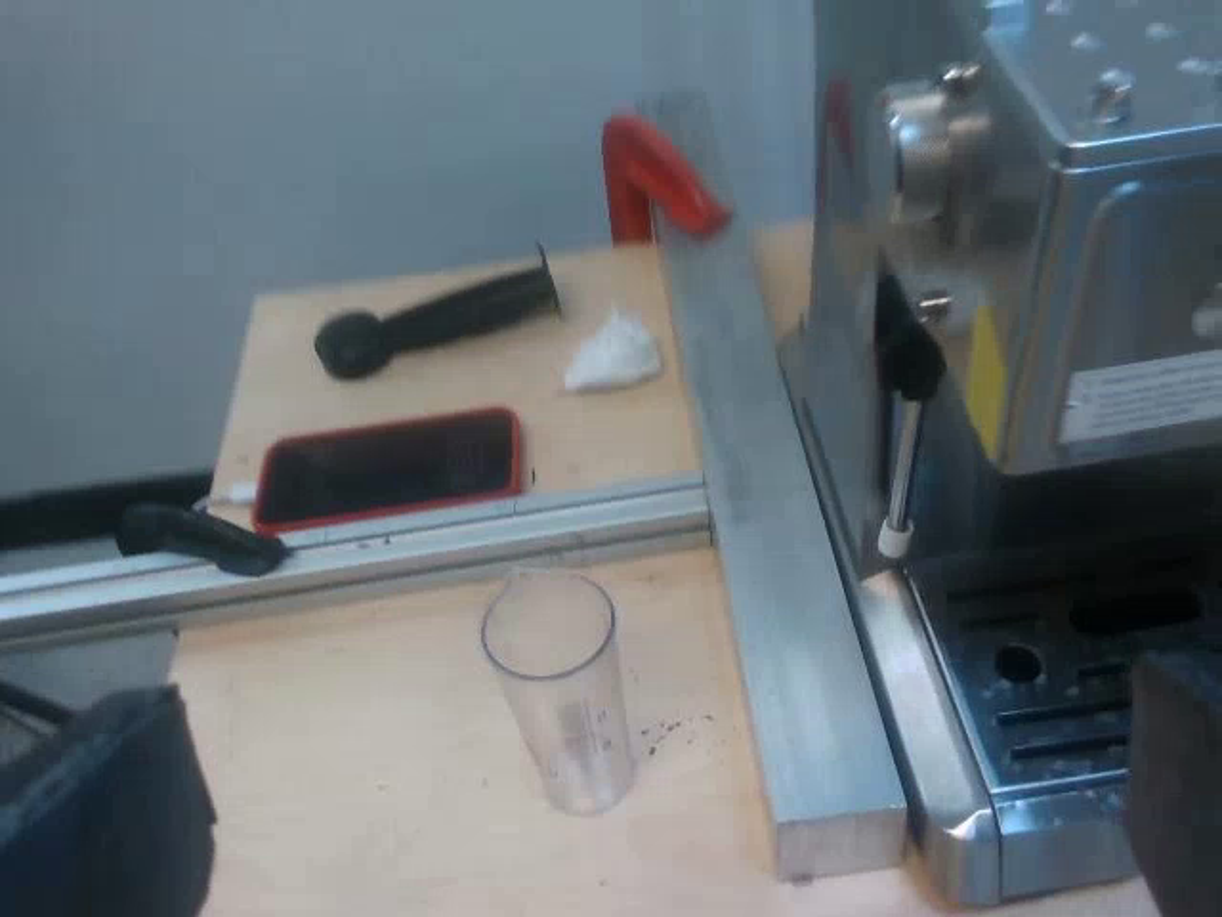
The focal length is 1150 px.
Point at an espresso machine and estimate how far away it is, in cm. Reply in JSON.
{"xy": [1070, 287], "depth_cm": 27.4}
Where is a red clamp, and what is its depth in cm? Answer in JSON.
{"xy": [659, 172], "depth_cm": 74.1}
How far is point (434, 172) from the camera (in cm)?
125.9
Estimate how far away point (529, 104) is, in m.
1.206
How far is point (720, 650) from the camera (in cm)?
56.4
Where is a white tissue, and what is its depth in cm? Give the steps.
Position in the image: (615, 354)
Opposite edges: (584, 393), (648, 329)
Apparent size = √((648 − 584)² + (393 − 329)²) = 91 px
Physical size ≈ 5.4 cm
Depth = focal length × physical size ÷ apparent size = 1150 × 5.4 ÷ 91 = 68.2 cm
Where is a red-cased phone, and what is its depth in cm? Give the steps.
Position in the image: (392, 469)
Opposite edges: (258, 487), (522, 449)
Apparent size = √((522 − 258)² + (487 − 449)²) = 267 px
Physical size ≈ 15.1 cm
Depth = focal length × physical size ÷ apparent size = 1150 × 15.1 ÷ 267 = 65.0 cm
